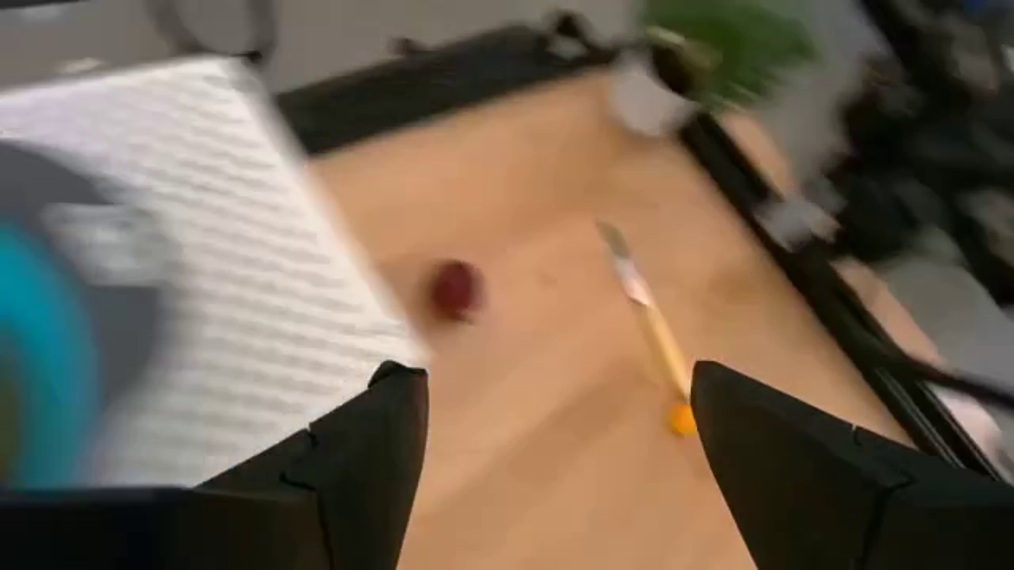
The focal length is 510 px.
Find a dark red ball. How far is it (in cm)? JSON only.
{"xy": [455, 285], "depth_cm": 41.6}
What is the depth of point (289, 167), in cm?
29.2
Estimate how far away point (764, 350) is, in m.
0.59
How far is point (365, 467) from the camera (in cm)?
7.3
